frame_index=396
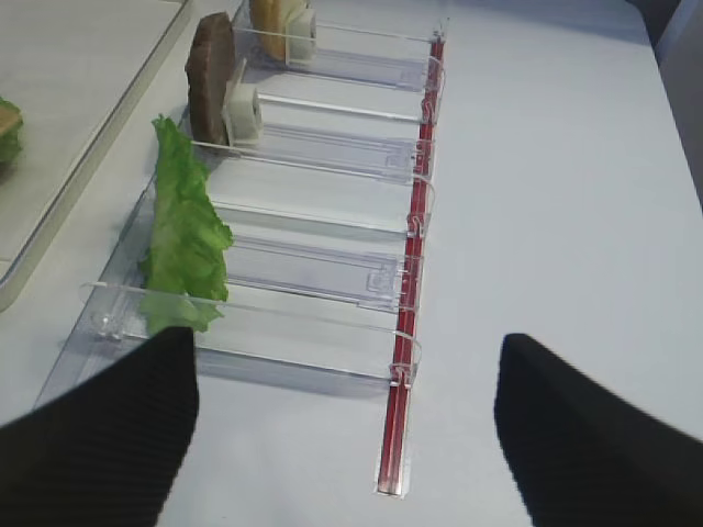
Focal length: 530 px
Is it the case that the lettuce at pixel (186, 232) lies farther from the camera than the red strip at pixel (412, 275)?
No
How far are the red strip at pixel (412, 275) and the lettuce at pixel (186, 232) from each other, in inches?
5.7 inches
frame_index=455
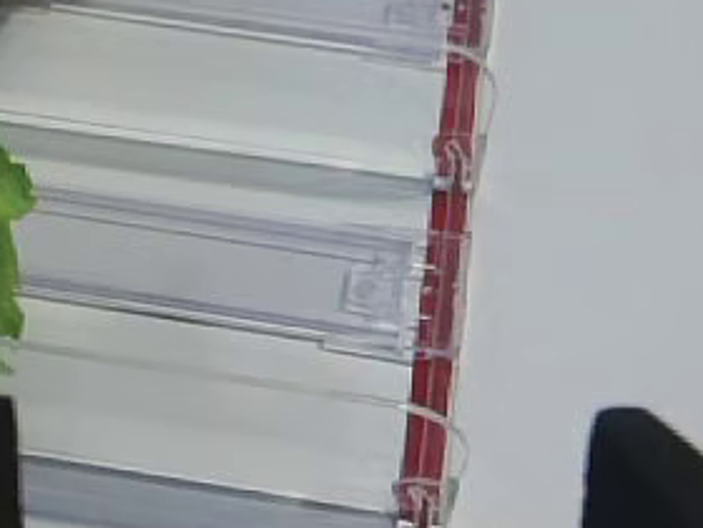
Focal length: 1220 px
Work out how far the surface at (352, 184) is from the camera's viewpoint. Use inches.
14.2 inches
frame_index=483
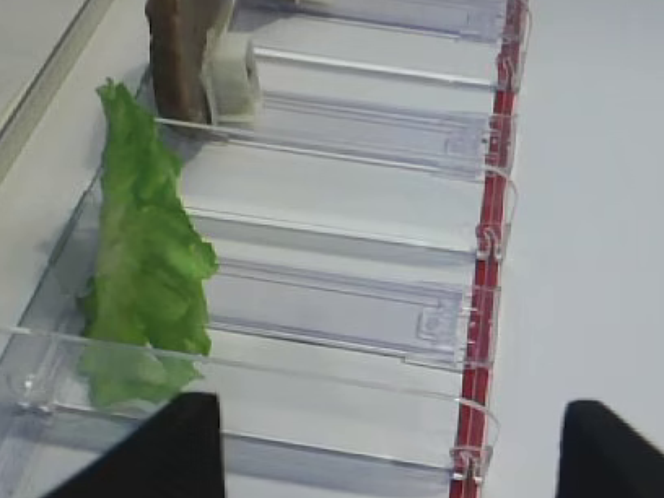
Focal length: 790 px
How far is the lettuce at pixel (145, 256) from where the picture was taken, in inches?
10.7 inches
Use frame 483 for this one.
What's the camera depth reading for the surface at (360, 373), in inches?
12.6 inches
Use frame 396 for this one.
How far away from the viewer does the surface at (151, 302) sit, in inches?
11.5 inches
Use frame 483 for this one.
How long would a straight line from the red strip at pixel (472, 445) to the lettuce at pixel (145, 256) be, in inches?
5.5 inches
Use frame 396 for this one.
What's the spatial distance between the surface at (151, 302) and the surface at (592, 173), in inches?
12.7 inches
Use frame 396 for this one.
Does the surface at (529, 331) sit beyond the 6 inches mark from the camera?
Yes
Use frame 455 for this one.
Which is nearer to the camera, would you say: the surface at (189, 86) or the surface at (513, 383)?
The surface at (513, 383)
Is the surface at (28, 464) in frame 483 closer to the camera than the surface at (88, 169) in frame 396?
Yes
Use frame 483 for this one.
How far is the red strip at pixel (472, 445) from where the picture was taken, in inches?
11.8 inches
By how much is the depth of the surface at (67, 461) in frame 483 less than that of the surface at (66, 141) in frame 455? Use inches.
2.3 inches
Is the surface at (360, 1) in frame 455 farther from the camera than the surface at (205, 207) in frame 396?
Yes
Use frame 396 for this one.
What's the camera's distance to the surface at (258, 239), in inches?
13.9 inches
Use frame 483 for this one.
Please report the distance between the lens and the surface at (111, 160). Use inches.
11.3 inches
